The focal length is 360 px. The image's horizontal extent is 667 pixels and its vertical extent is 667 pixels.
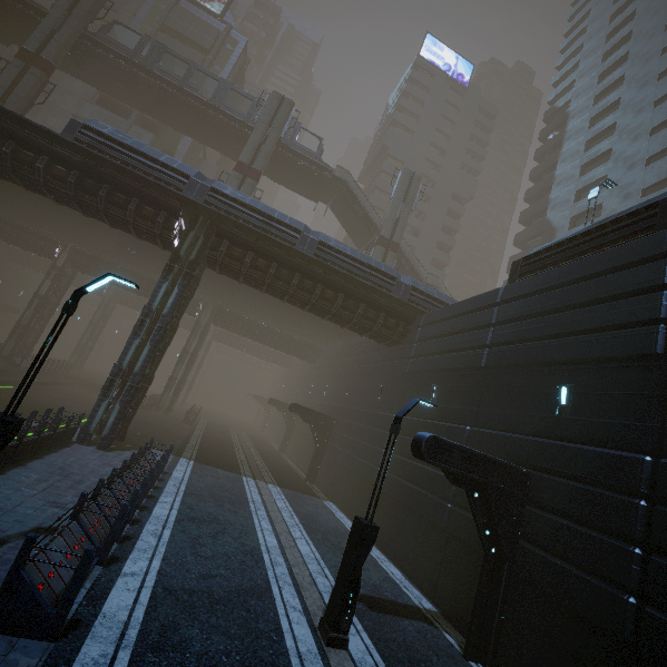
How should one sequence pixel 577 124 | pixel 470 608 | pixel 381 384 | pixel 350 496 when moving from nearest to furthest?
1. pixel 470 608
2. pixel 350 496
3. pixel 381 384
4. pixel 577 124

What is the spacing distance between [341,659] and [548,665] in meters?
4.88

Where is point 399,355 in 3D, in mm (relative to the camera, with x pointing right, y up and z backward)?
(3930, -1296, -21165)

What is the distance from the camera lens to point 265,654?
6.70 m

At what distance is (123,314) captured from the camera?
66.4 metres

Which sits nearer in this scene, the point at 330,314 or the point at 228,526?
the point at 228,526

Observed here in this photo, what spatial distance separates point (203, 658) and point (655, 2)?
56.6 m

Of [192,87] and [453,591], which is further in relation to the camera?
[192,87]

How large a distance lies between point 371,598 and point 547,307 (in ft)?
35.2

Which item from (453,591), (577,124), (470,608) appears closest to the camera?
(470,608)

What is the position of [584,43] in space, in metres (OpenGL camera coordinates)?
(29.86, 34.54, -41.61)

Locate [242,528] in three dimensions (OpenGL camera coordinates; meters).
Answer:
(-3.18, -6.79, -12.56)

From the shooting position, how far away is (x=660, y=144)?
26.8 meters

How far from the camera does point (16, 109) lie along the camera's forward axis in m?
25.8

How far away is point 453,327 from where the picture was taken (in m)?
16.8

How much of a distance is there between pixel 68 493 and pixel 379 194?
50.5 meters

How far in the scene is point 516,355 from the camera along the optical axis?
12.4 metres

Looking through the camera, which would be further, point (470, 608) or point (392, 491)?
point (392, 491)

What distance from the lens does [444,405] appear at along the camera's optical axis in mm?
15444

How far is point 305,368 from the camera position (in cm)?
4486

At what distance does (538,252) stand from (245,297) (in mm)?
23299

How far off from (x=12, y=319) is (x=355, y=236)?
51629 millimetres

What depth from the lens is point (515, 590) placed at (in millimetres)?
9419
